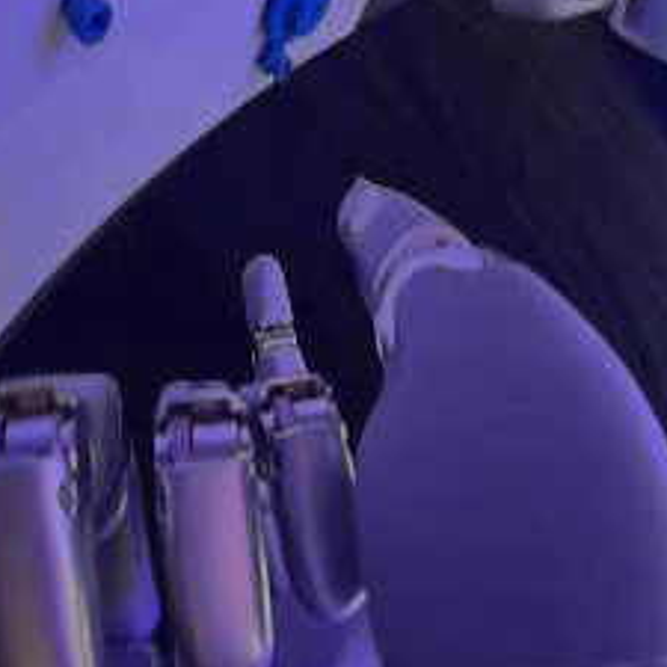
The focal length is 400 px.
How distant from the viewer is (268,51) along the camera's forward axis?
0.840ft

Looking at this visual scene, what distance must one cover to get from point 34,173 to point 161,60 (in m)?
0.076

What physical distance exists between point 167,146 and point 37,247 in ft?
0.321

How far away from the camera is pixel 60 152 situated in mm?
152

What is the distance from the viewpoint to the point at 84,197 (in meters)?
0.191

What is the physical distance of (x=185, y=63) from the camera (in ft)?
0.644

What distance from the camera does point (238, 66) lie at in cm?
24.7

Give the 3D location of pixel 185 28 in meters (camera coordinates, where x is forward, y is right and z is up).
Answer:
(0.174, -0.077, 0.122)

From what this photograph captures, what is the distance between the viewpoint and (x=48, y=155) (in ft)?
0.478

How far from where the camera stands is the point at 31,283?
18.8 cm

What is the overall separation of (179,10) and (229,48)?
0.222 ft

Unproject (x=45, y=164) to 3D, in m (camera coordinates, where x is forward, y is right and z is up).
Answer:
(0.147, -0.128, 0.059)

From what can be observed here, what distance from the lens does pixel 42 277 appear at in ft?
0.644

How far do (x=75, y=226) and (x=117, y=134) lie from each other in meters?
0.049

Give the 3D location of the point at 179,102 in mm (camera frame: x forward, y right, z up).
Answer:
(217, -94, 110)

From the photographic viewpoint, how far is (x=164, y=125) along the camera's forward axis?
0.220m
